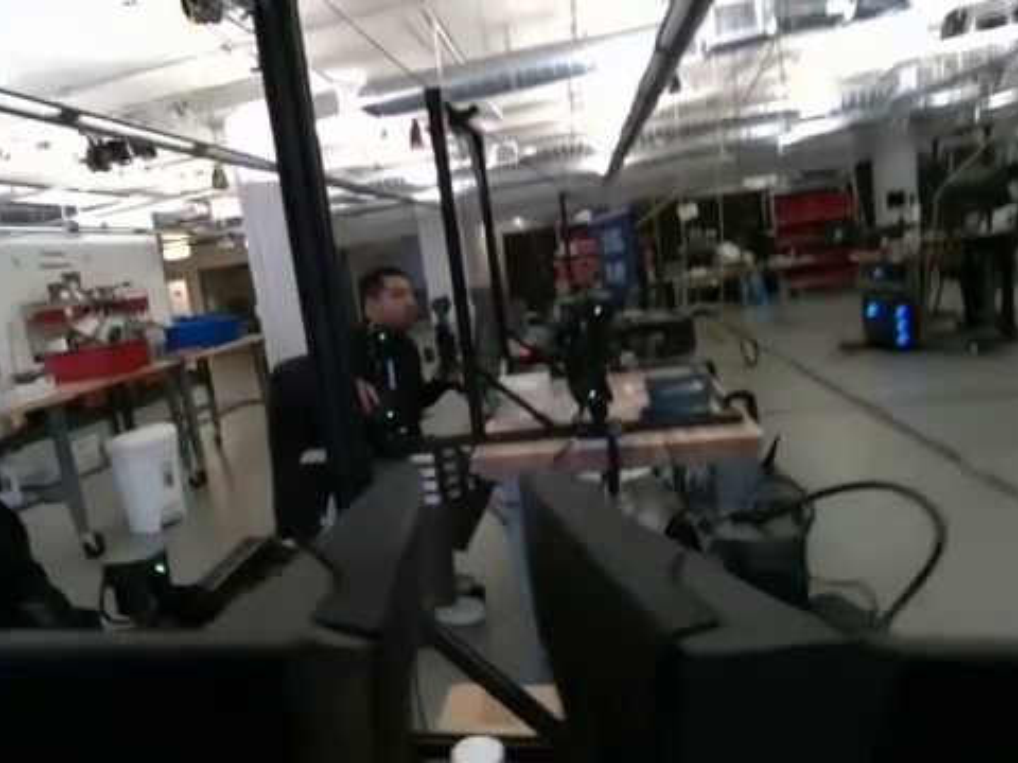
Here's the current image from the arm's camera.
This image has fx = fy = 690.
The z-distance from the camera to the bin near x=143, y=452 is 4.22 meters.
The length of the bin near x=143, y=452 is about 0.62 meters.
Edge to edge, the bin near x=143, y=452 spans 0.37 meters.
